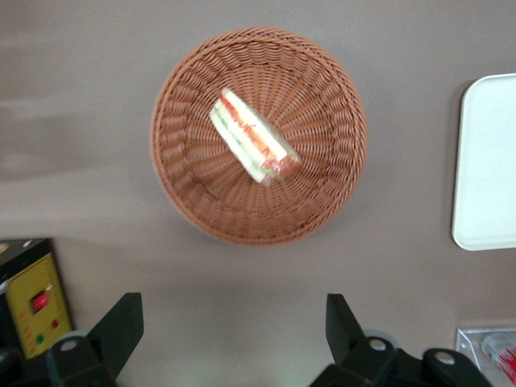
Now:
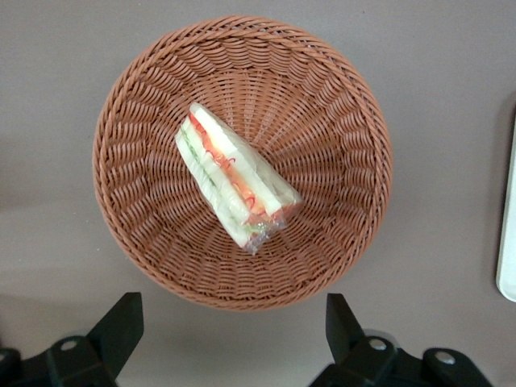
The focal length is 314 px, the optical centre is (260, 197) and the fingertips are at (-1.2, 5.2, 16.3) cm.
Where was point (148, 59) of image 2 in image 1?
[195, 55]
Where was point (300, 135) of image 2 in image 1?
[301, 113]
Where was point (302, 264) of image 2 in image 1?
[301, 213]
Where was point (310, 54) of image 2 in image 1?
[308, 54]
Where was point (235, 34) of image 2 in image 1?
[257, 39]
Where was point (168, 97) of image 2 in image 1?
[204, 84]
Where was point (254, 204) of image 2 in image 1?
[268, 153]
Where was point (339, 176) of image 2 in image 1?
[330, 146]
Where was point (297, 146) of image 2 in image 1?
[298, 122]
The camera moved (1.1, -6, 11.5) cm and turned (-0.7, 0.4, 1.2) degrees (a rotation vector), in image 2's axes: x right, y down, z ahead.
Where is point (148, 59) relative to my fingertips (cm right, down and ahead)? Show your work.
Match in image 1: (195, 55)
Lens distortion: small
Corrected for the turn = (195, 55) rotated by (0.7, -0.4, -1.2) degrees = (189, 52)
Disparity in x = 189 - 148 = 41 px
Pixels from centre = 189 - 260 = -71 px
Depth = (focal length × move right - pixels from centre × move ahead) / disparity = (314 × 1.1 - (-71) × 11.5) / 41 = (345.4 - (-816.5)) / 41 = 1161.9 / 41 = 28.3 cm
Right of the camera ≈ -10.1 cm
Down from the camera ≈ -12.6 cm
Offset = (right, down, depth) - fingertips = (-10.1, -12.6, 28.3) - (-1.2, 5.2, 16.3) = (-8.9, -17.8, 12.0) cm
Between the fingers? no
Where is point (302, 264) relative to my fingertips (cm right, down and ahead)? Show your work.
Match in image 1: (301, 213)
Lens distortion: small
Corrected for the turn = (301, 213) rotated by (0.7, -0.4, -1.2) degrees = (299, 208)
Disparity in y = 208 - 264 = -56 px
Pixels from centre = 208 - 197 = 11 px
Depth = (focal length × move down - pixels from centre × move ahead) / disparity = (314 × (-6) - 11 × 11.5) / (-56) = (-1884 - 126.5) / (-56) = -2010.5 / (-56) = 35.9 cm
Right of the camera = (x - centre x) × depth / focal length = (302 - 260) × 35.9 / 314 = 4.8 cm
Down from the camera = (y - centre y) × depth / focal length = (264 - 197) × 35.9 / 314 = 7.7 cm
Offset = (right, down, depth) - fingertips = (4.8, 7.7, 35.9) - (-1.2, 5.2, 16.3) = (6.0, 2.5, 19.6) cm
Between the fingers? no
